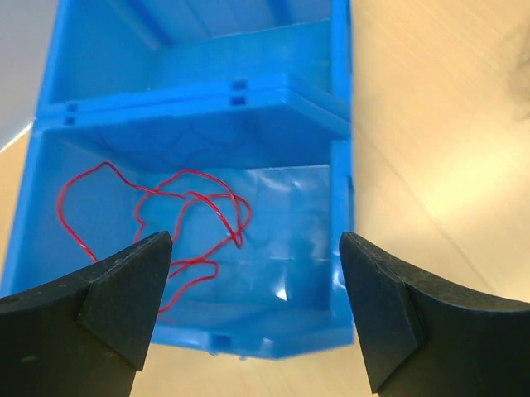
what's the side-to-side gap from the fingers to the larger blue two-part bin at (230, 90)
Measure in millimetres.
17 millimeters left.
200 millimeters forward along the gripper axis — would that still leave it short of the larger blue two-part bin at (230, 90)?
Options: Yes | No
No
